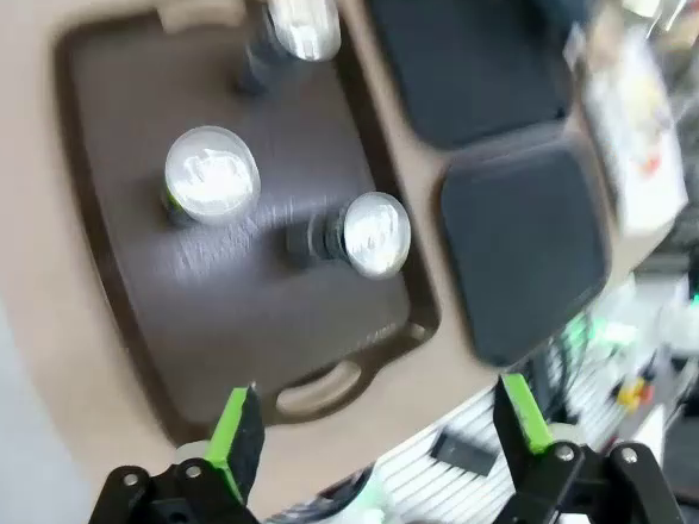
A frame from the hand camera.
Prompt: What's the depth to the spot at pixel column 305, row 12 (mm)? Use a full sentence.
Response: The distance from the camera to the spot at pixel column 305, row 12 is 265 mm.

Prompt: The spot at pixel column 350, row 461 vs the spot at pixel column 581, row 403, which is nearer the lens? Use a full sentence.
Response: Between the spot at pixel column 581, row 403 and the spot at pixel column 350, row 461, the nearer to the camera turns out to be the spot at pixel column 350, row 461.

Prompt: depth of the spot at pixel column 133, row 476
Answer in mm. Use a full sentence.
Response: From where the picture was taken, the spot at pixel column 133, row 476 is about 95 mm away.

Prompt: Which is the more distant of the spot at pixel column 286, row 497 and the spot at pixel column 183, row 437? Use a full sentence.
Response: Of the two, the spot at pixel column 286, row 497 and the spot at pixel column 183, row 437, the farther is the spot at pixel column 286, row 497.

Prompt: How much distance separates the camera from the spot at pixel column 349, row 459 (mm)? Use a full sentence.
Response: Along the camera's viewing axis, the spot at pixel column 349, row 459 is 416 mm out.

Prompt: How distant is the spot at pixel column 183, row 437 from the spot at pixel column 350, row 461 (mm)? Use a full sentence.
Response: The estimated distance from the spot at pixel column 183, row 437 to the spot at pixel column 350, row 461 is 176 mm.

